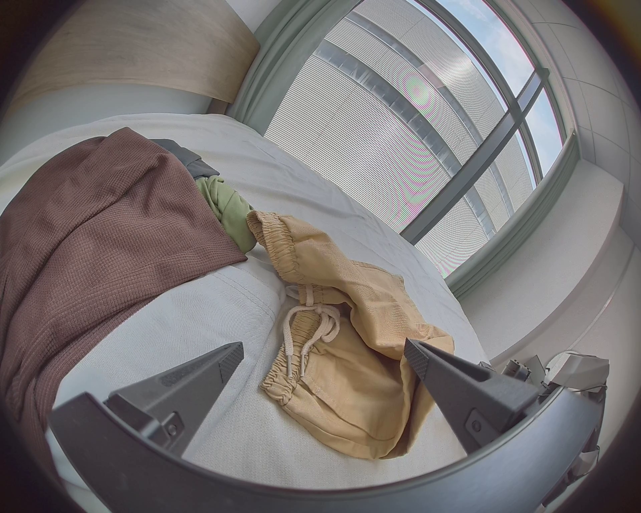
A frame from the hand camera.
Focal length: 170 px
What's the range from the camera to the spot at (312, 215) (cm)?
43.8 cm
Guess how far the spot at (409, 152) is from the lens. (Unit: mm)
1026 mm
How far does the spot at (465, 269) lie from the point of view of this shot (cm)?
140.6 cm
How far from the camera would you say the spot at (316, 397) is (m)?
0.138 m
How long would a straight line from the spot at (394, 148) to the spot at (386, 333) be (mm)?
1255 mm
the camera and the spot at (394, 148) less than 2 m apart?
yes
